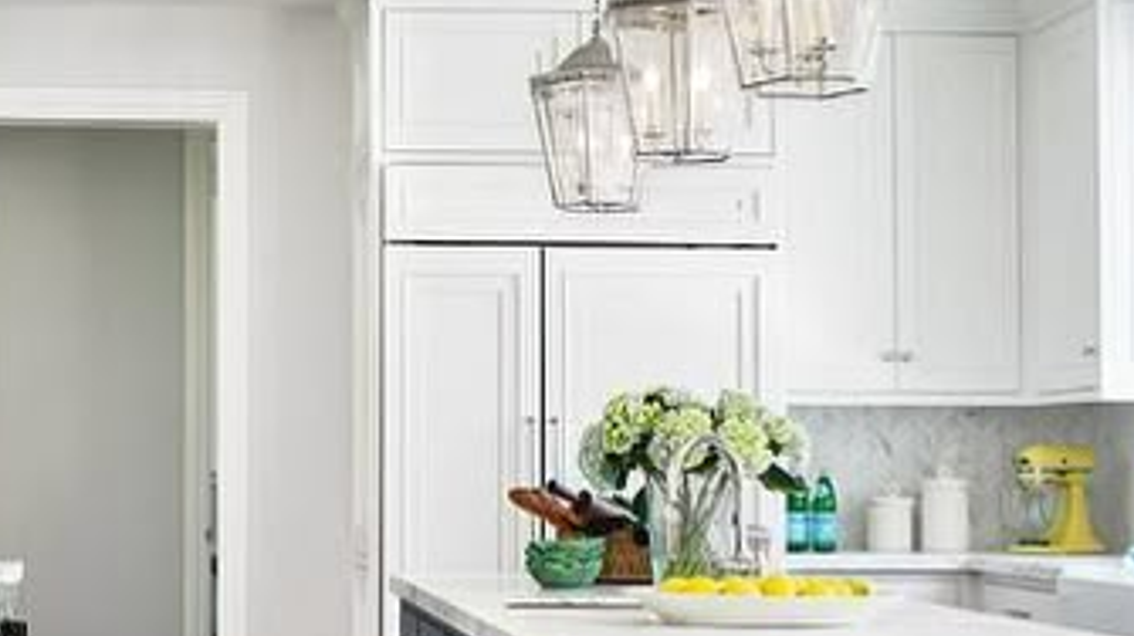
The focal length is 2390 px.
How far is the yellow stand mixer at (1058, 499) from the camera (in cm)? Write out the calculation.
Endpoints: (1058, 443), (1059, 554)
True size ≈ 35.0 cm
Apparent size = √((1059 - 1058)² + (554 - 443)²) = 111 px
Distance = focal length × true size / apparent size = 2390 × 35.0 / 111 = 753.6 cm
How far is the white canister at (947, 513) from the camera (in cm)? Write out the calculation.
Endpoints: (945, 470), (947, 555)
True size ≈ 27.0 cm
Apparent size = √((947 - 945)² + (555 - 470)²) = 85 px
Distance = focal length × true size / apparent size = 2390 × 27.0 / 85 = 759.2 cm
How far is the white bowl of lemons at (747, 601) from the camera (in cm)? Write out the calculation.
Endpoints: (650, 601), (870, 601)
True size ≈ 35.8 cm
Apparent size = 870 - 650 = 220 px
Distance = focal length × true size / apparent size = 2390 × 35.8 / 220 = 388.9 cm
